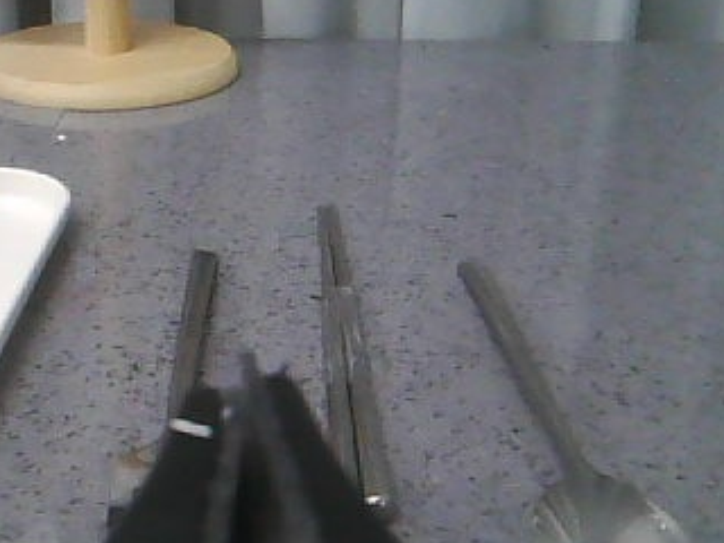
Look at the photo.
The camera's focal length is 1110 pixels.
A string stretched from pixel column 700, row 498 to pixel column 442, row 254 would measure 140 millimetres.
Pixel column 209, row 66 sits 583 millimetres from the camera.
The Euclidean distance from pixel column 254, row 182 to pixel column 272, row 437 measures 366 millimetres.
The vector from pixel column 209, row 66 to pixel column 250, row 218 has a length of 183 millimetres.
Comparing pixel column 700, row 498 and pixel column 596, row 299, the smaller distance from the camera belongs to pixel column 700, row 498.
Pixel column 250, row 218 has a depth from the camera of 427 millimetres.
Pixel column 254, row 182 and pixel column 272, row 437 differ in depth, and the closer of them is pixel column 272, row 437.
